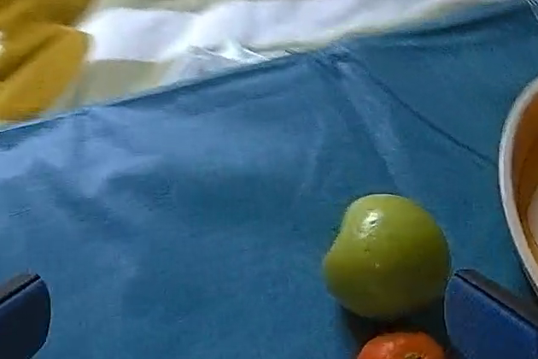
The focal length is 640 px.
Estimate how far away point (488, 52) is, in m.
0.395
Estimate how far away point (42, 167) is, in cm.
32.9
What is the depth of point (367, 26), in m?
0.683
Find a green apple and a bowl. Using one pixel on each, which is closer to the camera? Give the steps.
Green apple: at (388, 265), depth ≈ 25.8 cm
Bowl: at (535, 191), depth ≈ 32.6 cm
Depths: 25.8 < 32.6
Closer: green apple
